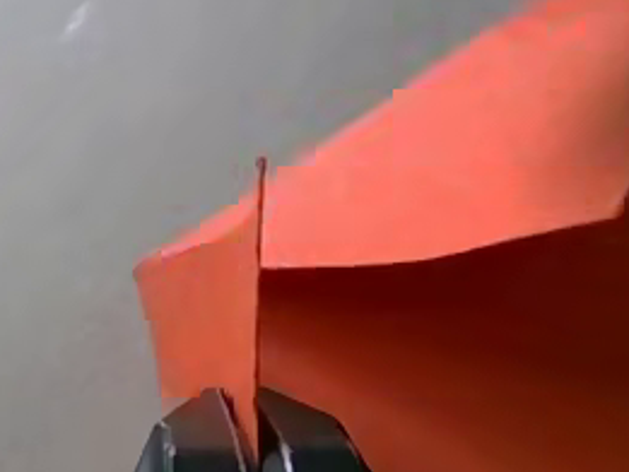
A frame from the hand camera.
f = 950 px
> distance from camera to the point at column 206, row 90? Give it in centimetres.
approx. 16.3 centimetres
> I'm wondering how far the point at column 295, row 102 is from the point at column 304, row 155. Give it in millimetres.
approx. 12 millimetres
